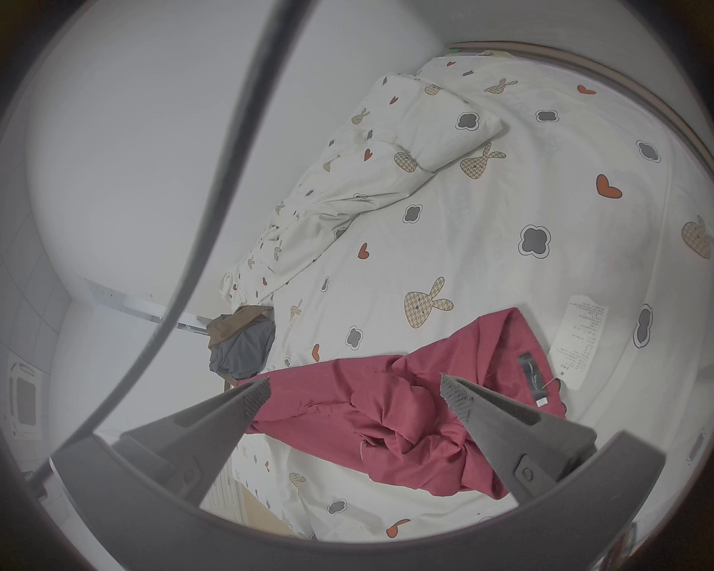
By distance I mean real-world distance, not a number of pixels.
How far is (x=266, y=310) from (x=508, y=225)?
33.39 inches

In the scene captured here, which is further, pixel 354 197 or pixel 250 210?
pixel 250 210

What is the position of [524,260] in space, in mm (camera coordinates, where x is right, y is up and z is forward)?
(213, 32, 195)

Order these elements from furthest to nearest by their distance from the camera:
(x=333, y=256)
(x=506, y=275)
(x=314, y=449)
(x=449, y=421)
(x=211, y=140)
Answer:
(x=211, y=140) > (x=333, y=256) > (x=314, y=449) > (x=506, y=275) > (x=449, y=421)

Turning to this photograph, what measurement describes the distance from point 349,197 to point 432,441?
0.493 m

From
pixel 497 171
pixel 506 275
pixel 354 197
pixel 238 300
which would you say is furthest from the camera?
pixel 238 300

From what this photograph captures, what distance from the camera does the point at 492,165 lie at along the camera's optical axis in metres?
0.249

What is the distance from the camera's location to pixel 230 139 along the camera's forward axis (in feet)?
2.155

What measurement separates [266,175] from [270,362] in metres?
0.882

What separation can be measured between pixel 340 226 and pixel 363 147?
0.292 meters

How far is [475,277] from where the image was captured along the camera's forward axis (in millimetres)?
242

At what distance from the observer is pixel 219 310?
6.008ft

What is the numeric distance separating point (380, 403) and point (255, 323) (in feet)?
2.112

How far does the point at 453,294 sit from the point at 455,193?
0.183 meters

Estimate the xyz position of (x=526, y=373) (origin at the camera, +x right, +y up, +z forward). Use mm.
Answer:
(167, -86, 140)

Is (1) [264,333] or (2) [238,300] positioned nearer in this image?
(1) [264,333]

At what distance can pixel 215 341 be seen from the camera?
631 millimetres

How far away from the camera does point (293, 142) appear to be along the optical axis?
0.742m

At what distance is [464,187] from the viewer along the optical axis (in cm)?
28.7

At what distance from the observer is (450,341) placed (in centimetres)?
22.5

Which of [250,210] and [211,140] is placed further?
[250,210]

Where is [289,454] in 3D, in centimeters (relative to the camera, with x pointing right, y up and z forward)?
(-17.4, -43.6, 38.4)

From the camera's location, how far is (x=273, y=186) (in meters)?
0.905
